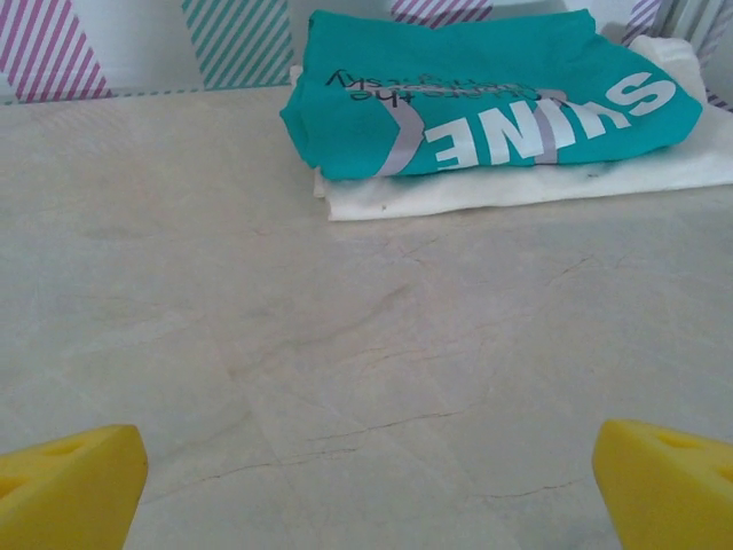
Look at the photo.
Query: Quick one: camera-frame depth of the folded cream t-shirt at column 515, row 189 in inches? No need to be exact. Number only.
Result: 10
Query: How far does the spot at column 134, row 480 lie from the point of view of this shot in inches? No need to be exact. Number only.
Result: 4
